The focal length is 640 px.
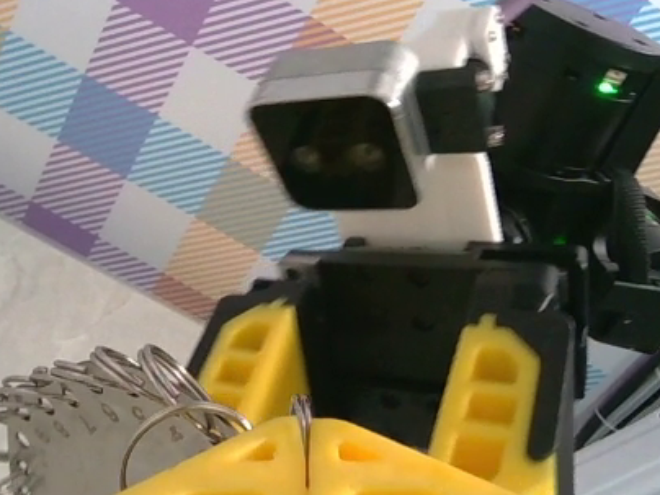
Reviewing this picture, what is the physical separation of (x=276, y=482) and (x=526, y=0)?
191mm

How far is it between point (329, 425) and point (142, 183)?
0.674 m

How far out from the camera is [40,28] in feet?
2.110

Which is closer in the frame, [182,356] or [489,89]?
[489,89]

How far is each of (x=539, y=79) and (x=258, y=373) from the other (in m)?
0.146

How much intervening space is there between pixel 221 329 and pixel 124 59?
1.798 feet

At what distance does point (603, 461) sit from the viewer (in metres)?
0.465

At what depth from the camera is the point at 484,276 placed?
0.572 feet

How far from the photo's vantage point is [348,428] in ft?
0.287

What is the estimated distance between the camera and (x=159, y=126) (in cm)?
68.7

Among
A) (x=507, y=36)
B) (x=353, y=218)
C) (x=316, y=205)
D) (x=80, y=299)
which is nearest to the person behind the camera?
(x=316, y=205)

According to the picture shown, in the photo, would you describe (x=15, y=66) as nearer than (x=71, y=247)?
Yes

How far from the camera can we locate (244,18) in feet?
2.057

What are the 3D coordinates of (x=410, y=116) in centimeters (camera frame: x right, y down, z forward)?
(2.0, -3.2, 15.8)

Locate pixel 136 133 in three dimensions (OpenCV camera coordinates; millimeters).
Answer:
(-213, -126, 692)

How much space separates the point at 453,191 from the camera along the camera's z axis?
7.40 inches

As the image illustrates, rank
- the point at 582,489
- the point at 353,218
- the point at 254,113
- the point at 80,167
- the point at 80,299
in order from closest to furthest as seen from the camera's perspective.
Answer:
the point at 254,113
the point at 353,218
the point at 582,489
the point at 80,299
the point at 80,167

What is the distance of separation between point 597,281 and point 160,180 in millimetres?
553

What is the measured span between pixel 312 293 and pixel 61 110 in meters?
0.590

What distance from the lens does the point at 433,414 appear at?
201 millimetres

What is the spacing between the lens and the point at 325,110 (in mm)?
156

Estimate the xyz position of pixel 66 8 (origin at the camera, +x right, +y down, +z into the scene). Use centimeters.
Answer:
(-27.0, -24.4, 63.2)

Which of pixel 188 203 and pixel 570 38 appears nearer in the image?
pixel 570 38
